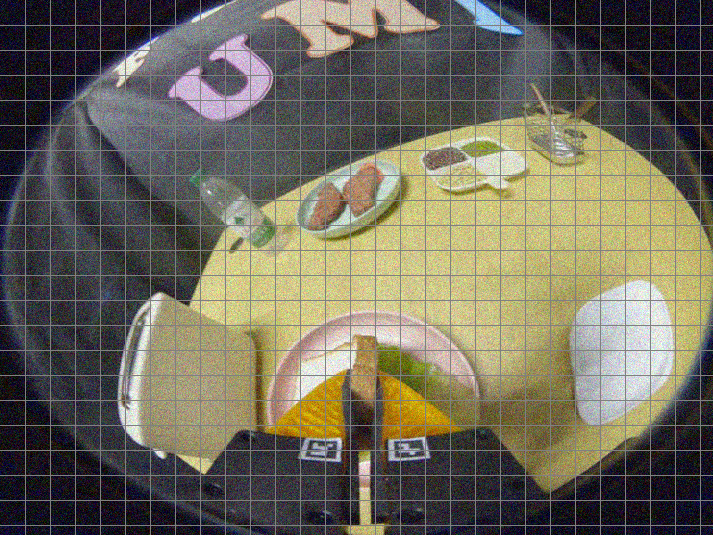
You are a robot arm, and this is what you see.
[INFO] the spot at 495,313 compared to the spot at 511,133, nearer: the spot at 495,313
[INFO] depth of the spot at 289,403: 8.3 inches
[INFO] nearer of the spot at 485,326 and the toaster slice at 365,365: the toaster slice at 365,365
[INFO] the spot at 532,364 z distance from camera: 6.0 inches
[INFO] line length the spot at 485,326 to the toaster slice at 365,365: 5.3 inches
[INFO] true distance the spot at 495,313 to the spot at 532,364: 2.7 inches
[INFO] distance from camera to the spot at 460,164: 13.3 inches
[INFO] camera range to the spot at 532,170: 11.0 inches
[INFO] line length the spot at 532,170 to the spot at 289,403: 19.4 inches
